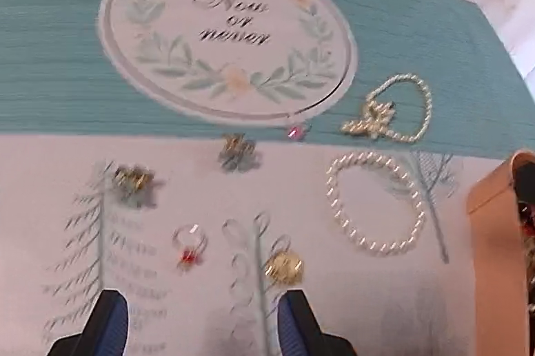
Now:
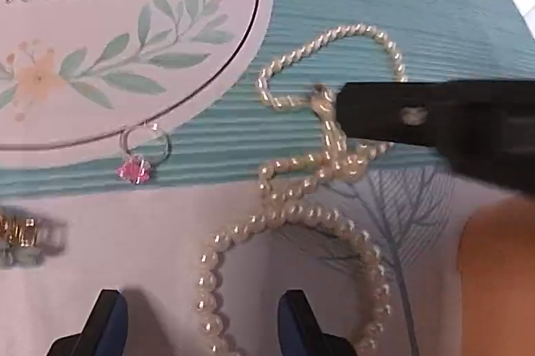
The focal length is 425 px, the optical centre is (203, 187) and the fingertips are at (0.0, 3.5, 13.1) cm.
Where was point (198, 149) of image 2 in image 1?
[325, 128]
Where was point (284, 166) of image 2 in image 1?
[368, 141]
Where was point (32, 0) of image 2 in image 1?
[225, 41]
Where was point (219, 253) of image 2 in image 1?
[338, 178]
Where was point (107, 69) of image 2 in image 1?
[275, 84]
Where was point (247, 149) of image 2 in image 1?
[349, 131]
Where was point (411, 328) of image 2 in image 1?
[440, 236]
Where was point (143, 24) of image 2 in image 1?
[290, 63]
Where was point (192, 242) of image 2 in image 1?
[324, 172]
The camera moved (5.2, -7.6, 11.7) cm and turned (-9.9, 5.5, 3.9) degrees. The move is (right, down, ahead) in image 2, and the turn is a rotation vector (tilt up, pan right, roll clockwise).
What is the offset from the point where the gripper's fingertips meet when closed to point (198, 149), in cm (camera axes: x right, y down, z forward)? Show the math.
Same point in image 1: (325, 128)
Lens distortion: small
Corrected for the turn = (325, 128) rotated by (9.9, -5.5, -3.9) degrees = (279, 46)
Parallax in y = 46 − 149 = -103 px
Pixels from centre = 46 − 187 = -141 px
Depth = (focal length × move down − pixels from centre × move ahead) ÷ parallax = (425 × (-7.6) − (-141) × 11.7) ÷ (-103) = (-3230 − (-1649.7)) ÷ (-103) = -1580.3 ÷ (-103) = 15.3 cm
Right of the camera = (x − centre x) × depth ÷ focal length = (198 − 203) × 15.3 ÷ 425 = -0.2 cm
Down from the camera = (y − centre y) × depth ÷ focal length = (149 − 187) × 15.3 ÷ 425 = -1.4 cm
Offset = (right, down, depth) − fingertips = (-0.2, -1.4, 15.3) − (0.0, 3.5, 13.1) = (-0.2, -4.9, 2.2) cm
Would closing now pinch that exact spot? no
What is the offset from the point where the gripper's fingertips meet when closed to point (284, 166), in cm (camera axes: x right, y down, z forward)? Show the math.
Same point in image 1: (368, 141)
Lens distortion: small
Corrected for the turn = (368, 141) rotated by (9.9, -5.5, -3.9) degrees = (322, 57)
Parallax in y = 57 − 166 = -109 px
Pixels from centre = 57 − 187 = -130 px
Depth = (focal length × move down − pixels from centre × move ahead) ÷ parallax = (425 × (-7.6) − (-130) × 11.7) ÷ (-109) = (-3230 − (-1521)) ÷ (-109) = -1709 ÷ (-109) = 15.7 cm
Right of the camera = (x − centre x) × depth ÷ focal length = (284 − 203) × 15.7 ÷ 425 = 3.0 cm
Down from the camera = (y − centre y) × depth ÷ focal length = (166 − 187) × 15.7 ÷ 425 = -0.8 cm
Offset = (right, down, depth) − fingertips = (3.0, -0.8, 15.7) − (0.0, 3.5, 13.1) = (3.0, -4.3, 2.6) cm
Would closing now pinch that exact spot? no
